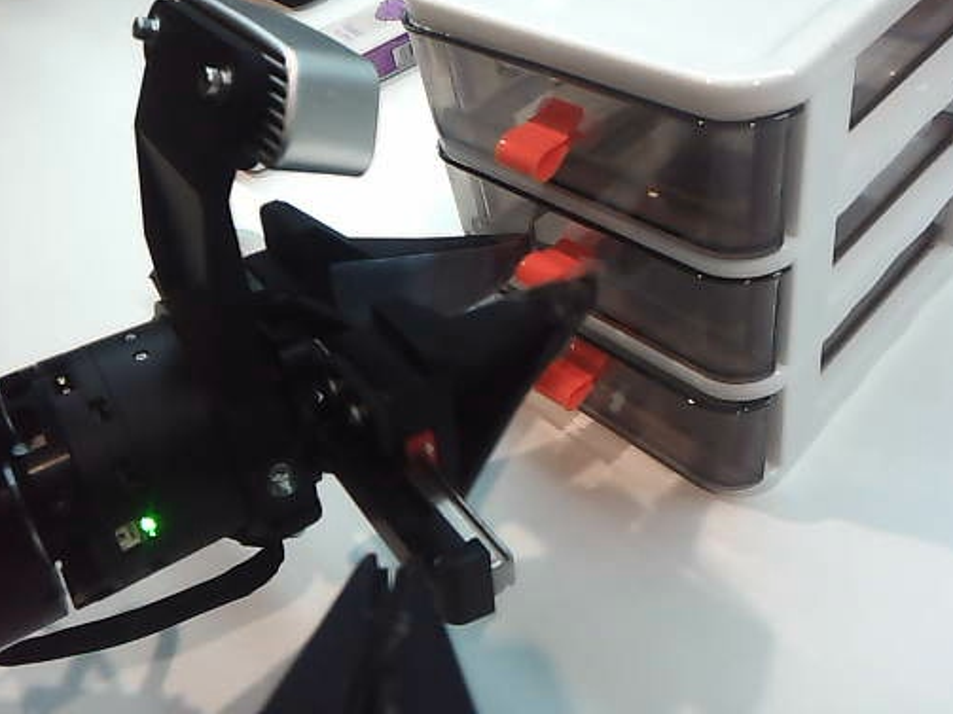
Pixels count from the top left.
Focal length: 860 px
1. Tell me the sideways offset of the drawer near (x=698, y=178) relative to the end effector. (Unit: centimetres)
Estimate: 6.2 cm to the right.
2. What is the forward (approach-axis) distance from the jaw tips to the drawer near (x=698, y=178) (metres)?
The drawer near (x=698, y=178): 0.132 m.
